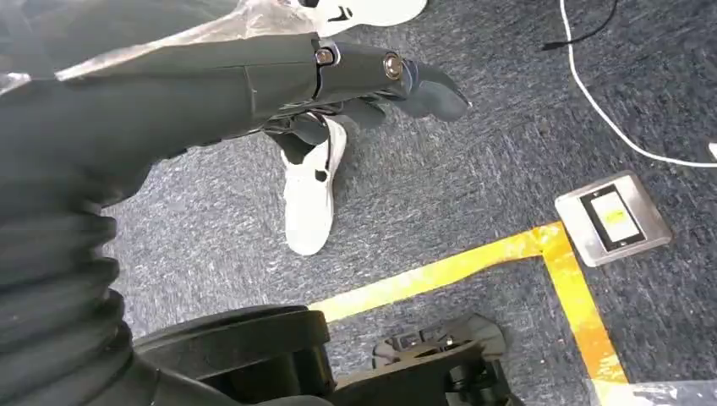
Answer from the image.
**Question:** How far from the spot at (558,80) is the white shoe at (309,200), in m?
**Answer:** Straight line: 0.49 meters.

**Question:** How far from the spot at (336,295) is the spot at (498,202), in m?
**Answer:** Straight line: 0.34 meters.

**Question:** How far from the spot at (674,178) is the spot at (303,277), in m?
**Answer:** Straight line: 0.64 meters.

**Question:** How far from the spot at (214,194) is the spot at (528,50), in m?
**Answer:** Straight line: 0.76 meters.

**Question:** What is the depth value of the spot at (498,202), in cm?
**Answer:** 61 centimeters from the camera.

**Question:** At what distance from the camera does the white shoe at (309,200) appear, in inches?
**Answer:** About 28 inches from the camera.

